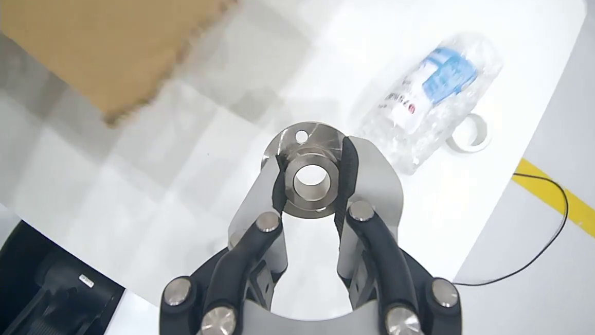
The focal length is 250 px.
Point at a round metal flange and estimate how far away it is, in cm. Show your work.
Position in the image: (305, 144)
Opposite edges: (294, 216), (306, 122)
Apparent size = √((306 − 294)² + (216 − 122)²) = 95 px
Real size ≈ 4.7 cm
Depth = focal length × real size ÷ apparent size = 250 × 4.7 ÷ 95 = 12.4 cm
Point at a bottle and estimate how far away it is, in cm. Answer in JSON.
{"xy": [424, 108], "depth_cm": 22.6}
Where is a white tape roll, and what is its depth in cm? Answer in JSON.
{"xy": [471, 136], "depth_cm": 28.5}
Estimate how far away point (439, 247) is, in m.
0.28
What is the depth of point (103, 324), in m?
0.54
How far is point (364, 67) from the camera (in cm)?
27.8
